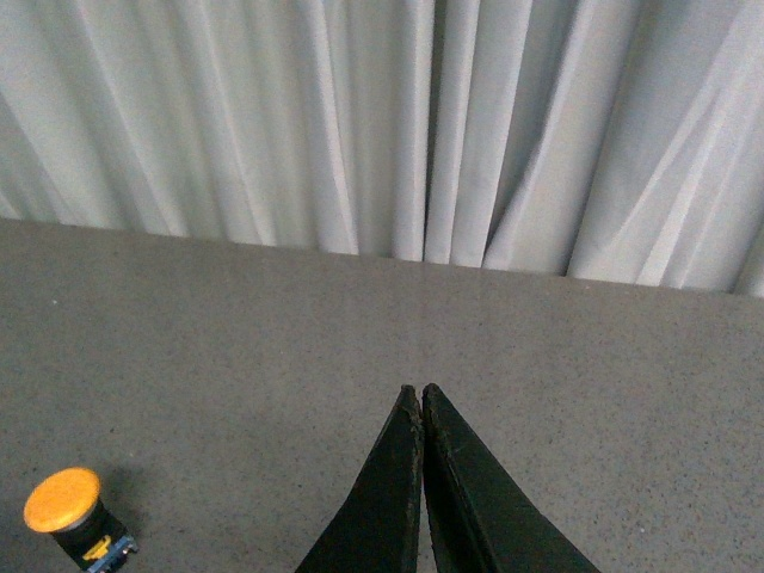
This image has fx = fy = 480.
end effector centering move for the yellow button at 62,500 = Left: 0.184 meters and down: 0.159 meters
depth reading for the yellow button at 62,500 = 0.259 meters
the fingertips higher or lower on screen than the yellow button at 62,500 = Higher
